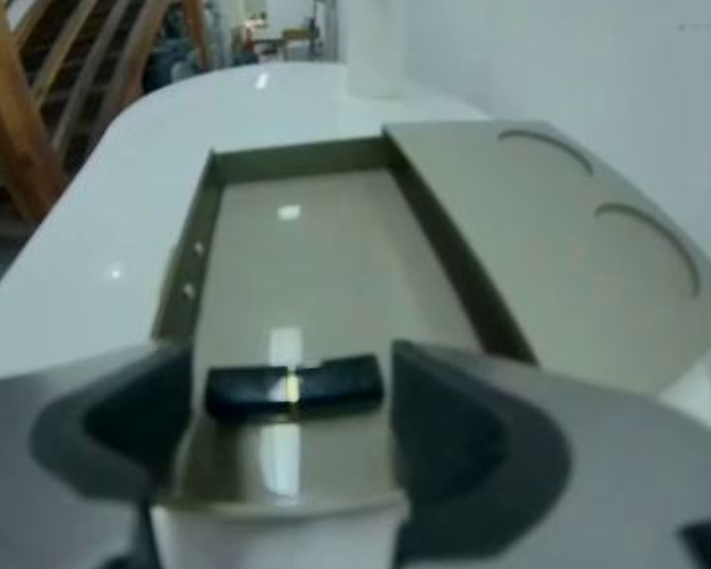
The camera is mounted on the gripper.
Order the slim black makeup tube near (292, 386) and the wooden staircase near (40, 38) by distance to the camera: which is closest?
the slim black makeup tube
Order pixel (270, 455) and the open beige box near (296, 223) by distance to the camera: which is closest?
pixel (270, 455)
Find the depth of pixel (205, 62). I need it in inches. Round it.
~75 in
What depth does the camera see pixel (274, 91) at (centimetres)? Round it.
~41 cm
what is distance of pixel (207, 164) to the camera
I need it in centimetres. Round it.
~19 cm
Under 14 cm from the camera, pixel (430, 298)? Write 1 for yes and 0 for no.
0
